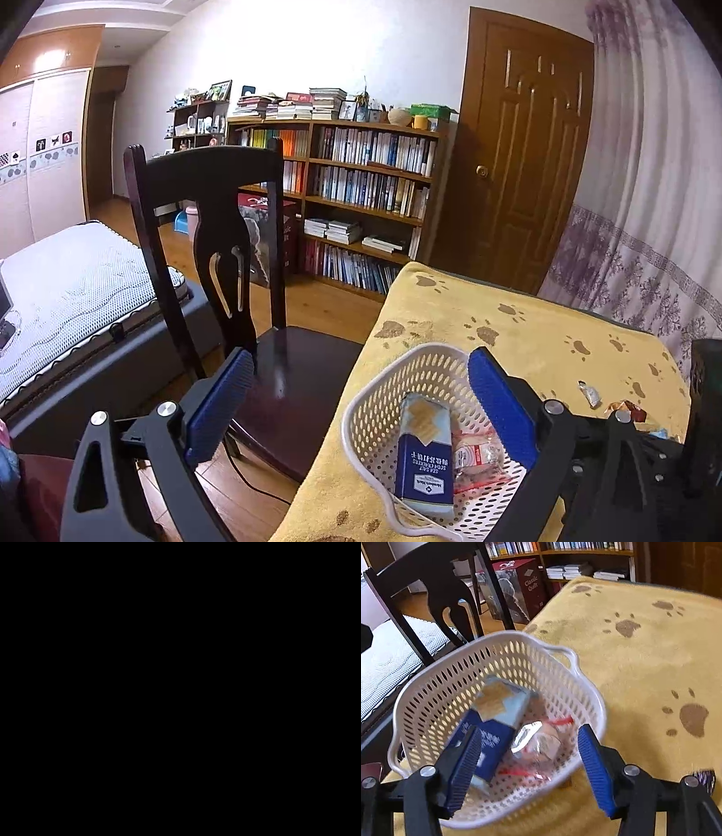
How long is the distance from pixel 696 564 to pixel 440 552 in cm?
157.3

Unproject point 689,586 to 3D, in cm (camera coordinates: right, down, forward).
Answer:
(112.3, -73.2, 116.7)

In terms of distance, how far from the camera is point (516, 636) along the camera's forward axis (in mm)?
219

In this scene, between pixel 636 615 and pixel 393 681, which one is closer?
pixel 636 615

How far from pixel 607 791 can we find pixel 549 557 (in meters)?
1.90

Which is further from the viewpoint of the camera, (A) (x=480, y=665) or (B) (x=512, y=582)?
(B) (x=512, y=582)

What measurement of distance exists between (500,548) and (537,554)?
0.51m

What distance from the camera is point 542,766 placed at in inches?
6.99

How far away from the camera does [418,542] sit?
2.68 metres

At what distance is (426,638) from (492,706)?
1.32 meters

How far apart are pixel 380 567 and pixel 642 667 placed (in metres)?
5.75

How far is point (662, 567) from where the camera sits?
1213mm

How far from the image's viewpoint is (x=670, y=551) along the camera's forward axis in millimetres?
1076

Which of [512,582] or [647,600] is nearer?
[647,600]

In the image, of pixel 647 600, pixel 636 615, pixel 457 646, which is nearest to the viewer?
pixel 636 615

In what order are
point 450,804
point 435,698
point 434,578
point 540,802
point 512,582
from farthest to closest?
point 512,582
point 434,578
point 435,698
point 540,802
point 450,804

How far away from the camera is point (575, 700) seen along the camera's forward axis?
187mm

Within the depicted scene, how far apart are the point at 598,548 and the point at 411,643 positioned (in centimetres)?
141.2

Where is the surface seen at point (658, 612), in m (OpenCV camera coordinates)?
(0.203, -0.127, 0.311)

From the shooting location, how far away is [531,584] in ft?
5.33

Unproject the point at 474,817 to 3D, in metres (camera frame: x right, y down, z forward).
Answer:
(-0.045, 0.091, 0.123)

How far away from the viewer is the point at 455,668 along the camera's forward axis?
0.708 ft

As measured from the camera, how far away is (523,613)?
5.757 feet
